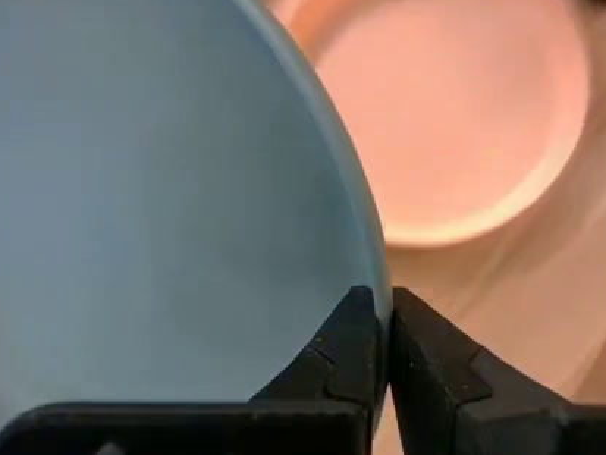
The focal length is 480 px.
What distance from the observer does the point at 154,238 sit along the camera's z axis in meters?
0.136

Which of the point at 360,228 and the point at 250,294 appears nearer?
the point at 360,228

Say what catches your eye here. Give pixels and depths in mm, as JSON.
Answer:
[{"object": "teal plate", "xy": [90, 210], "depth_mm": 142}]

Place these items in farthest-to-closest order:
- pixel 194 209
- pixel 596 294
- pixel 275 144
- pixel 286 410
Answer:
pixel 596 294
pixel 194 209
pixel 275 144
pixel 286 410

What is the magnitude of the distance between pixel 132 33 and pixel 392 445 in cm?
25.8

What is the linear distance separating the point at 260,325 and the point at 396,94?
0.691ft

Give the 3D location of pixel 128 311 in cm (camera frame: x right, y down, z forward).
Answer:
(-5.3, 2.6, 15.0)

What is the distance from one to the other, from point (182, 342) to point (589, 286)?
0.230 metres

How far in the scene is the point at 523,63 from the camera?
0.275 meters

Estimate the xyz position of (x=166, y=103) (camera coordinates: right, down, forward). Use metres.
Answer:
(-0.032, -0.029, 0.114)

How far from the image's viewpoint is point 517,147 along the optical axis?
272 mm

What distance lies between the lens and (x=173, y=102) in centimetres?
11.3

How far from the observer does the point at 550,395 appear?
6.0 centimetres

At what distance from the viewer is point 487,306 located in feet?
0.889

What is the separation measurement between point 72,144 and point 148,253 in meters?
0.036

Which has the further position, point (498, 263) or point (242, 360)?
point (498, 263)

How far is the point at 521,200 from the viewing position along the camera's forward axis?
0.846ft

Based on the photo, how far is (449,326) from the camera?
0.082 metres
